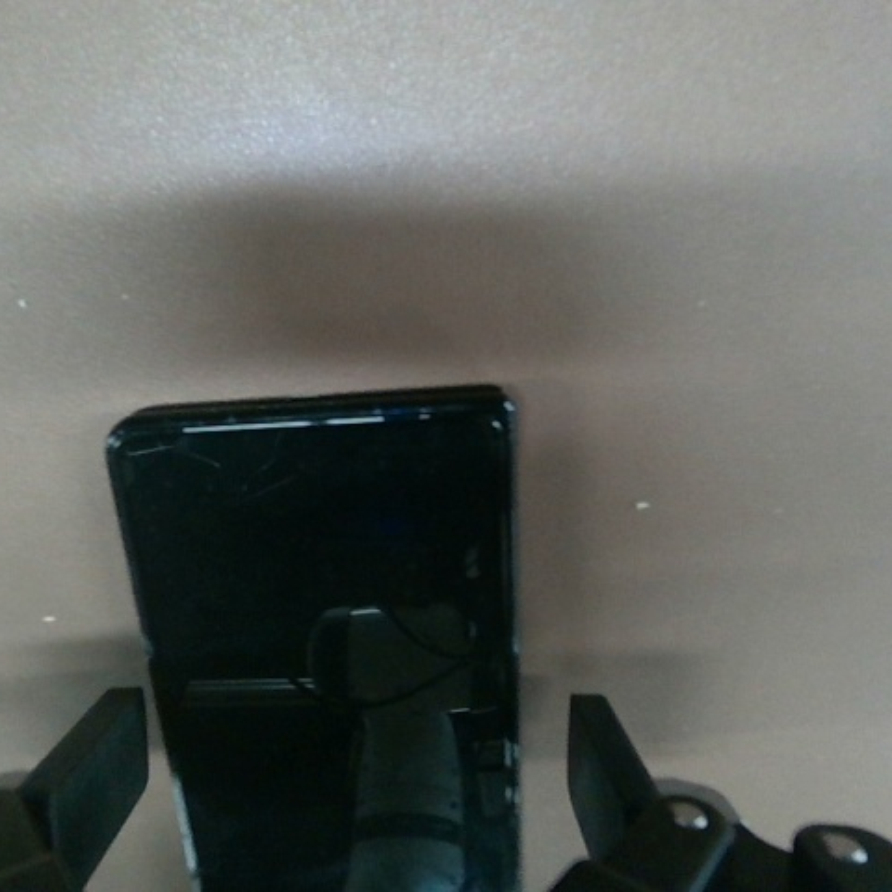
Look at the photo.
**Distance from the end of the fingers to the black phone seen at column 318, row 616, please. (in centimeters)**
4.1 cm in a straight line.

